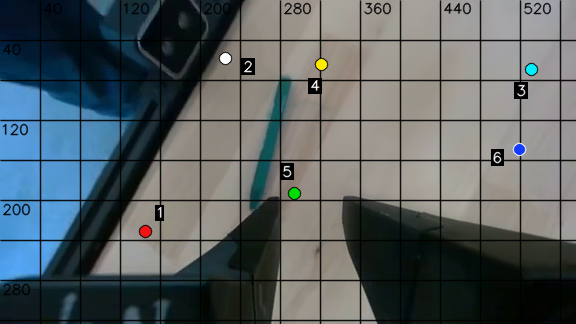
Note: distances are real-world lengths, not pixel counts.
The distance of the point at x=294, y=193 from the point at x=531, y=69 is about 16.3 cm.
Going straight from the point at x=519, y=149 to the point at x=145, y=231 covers 24.2 cm.
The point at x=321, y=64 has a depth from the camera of 19.2 cm.
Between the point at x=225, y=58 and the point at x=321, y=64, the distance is 6.7 cm.
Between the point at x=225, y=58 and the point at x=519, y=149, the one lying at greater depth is the point at x=225, y=58.
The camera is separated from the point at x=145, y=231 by 19.6 cm.
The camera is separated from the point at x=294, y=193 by 18.5 cm.
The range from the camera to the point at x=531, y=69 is 17.4 cm.
